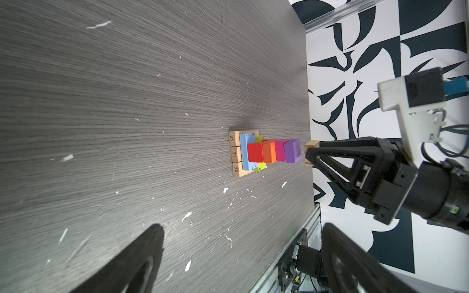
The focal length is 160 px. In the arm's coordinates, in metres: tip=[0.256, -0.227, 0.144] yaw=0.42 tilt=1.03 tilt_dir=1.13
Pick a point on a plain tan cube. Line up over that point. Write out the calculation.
Plain tan cube: at (311, 144)
Going straight down, the gripper lands at: (141, 201)
Offset right in the image ~ 0.169 m
Offset up in the image ~ 0.062 m
Image right, in the arm's axes = (cos(yaw), sin(yaw)) = (cos(0.42), sin(0.42)) = (0.913, 0.408)
Image up, in the arm's axes = (-sin(yaw), cos(yaw)) = (-0.408, 0.913)
Move = offset right * image right + offset up * image up = 0.169 * (0.913, 0.408) + 0.062 * (-0.408, 0.913) = (0.129, 0.126) m
Goal = tip + move = (0.256, -0.227) + (0.129, 0.126) = (0.385, -0.101) m
Distance to move = sqrt(0.129**2 + 0.126**2) = 0.180 m
Lined up before the move (within 0.02 m)? 0.180 >= 0.02, so no
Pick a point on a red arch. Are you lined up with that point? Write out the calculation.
Red arch: at (254, 152)
Going straight down, the gripper lands at: (141, 201)
Offset right in the image ~ 0.150 m
Offset up in the image ~ 0.054 m
Image right, in the arm's axes = (cos(yaw), sin(yaw)) = (cos(0.42), sin(0.42)) = (0.913, 0.408)
Image up, in the arm's axes = (-sin(yaw), cos(yaw)) = (-0.408, 0.913)
Move = offset right * image right + offset up * image up = 0.150 * (0.913, 0.408) + 0.054 * (-0.408, 0.913) = (0.115, 0.111) m
Goal = tip + move = (0.256, -0.227) + (0.115, 0.111) = (0.371, -0.116) m
Distance to move = sqrt(0.115**2 + 0.111**2) = 0.160 m
Lined up (within 0.02 m)? 0.160 >= 0.02, so no
